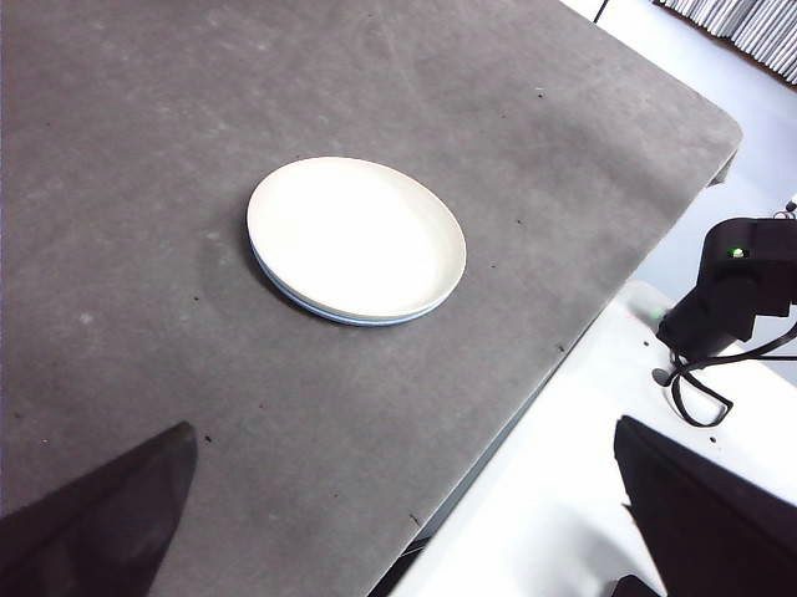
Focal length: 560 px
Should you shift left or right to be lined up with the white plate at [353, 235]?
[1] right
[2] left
[2]
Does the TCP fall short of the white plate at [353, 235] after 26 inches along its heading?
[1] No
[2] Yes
[1]
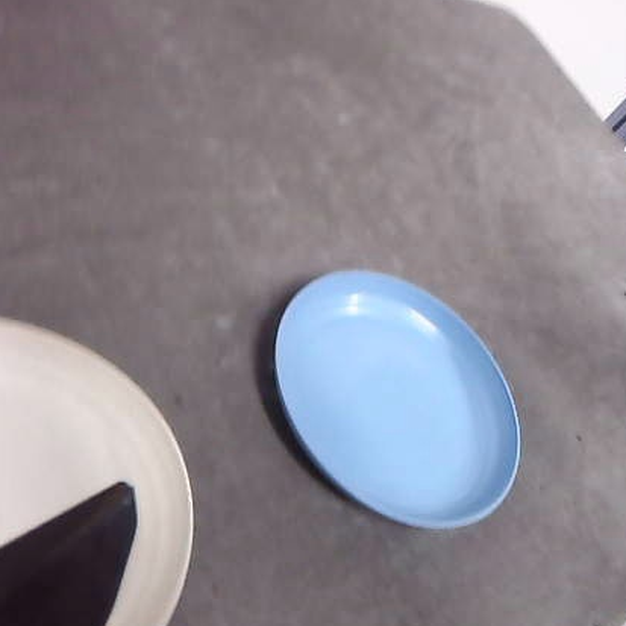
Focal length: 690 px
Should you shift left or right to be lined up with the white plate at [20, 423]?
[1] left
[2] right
[1]
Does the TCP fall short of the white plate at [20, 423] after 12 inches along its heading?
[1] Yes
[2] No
[2]
